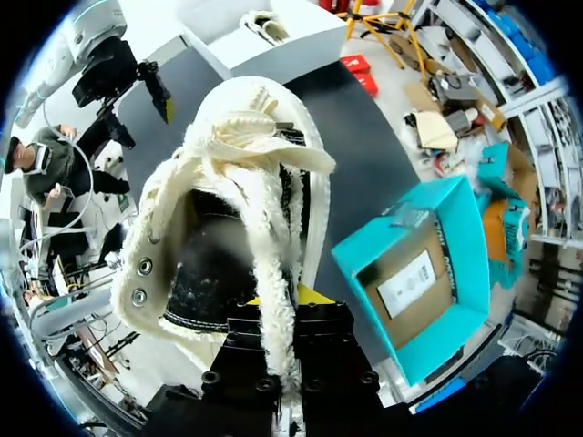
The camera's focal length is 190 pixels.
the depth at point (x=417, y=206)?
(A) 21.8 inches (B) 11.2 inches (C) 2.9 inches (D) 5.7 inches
B
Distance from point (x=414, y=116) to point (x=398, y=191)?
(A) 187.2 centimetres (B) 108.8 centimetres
B
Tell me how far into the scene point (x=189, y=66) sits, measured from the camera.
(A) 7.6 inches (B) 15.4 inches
B
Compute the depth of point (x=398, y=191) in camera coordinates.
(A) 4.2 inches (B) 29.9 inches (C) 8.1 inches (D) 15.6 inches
D
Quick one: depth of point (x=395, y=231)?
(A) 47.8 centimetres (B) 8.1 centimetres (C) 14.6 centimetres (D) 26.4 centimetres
D
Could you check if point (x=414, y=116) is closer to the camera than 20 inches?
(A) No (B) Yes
A
